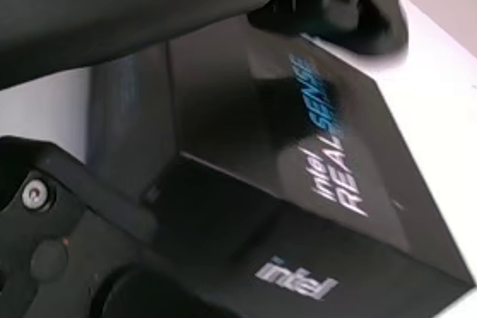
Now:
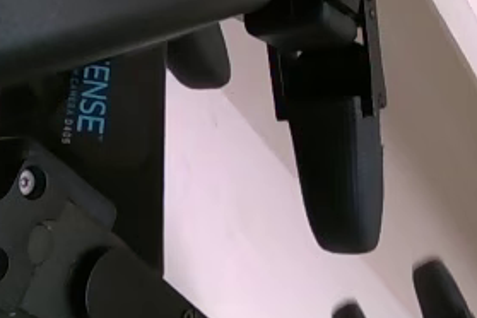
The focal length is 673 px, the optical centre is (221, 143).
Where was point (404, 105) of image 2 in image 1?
out of view
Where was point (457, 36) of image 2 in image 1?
out of view
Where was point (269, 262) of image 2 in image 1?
out of view
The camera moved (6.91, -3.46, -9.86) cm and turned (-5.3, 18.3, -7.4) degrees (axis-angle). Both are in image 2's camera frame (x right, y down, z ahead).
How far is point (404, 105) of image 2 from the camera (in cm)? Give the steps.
Same point in image 1: out of view, so can't triangulate
Depth by eye ≈ 59.5 cm
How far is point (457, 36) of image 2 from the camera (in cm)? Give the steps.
Same point in image 1: out of view, so can't triangulate
Depth by eye ≈ 52.9 cm
